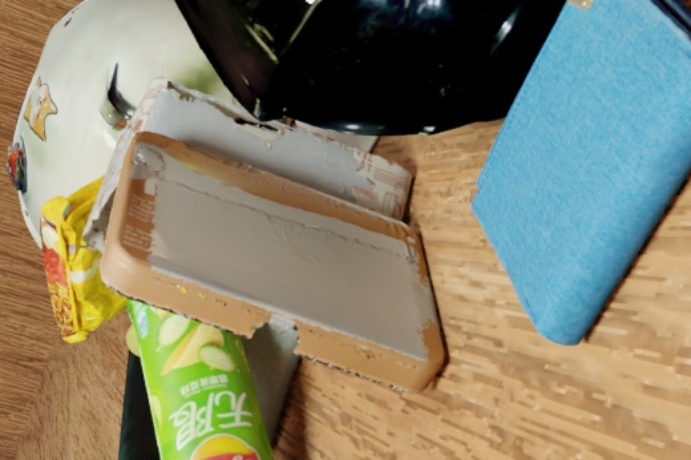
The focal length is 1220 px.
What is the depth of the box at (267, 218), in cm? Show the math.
Edge pixels: (87, 231), (446, 353)
Actual size ≈ 21.9 cm
Apparent size = √((446 − 87)² + (353 − 231)²) = 379 px
Distance = focal length × actual size ÷ apparent size = 1220 × 21.9 ÷ 379 = 70.5 cm
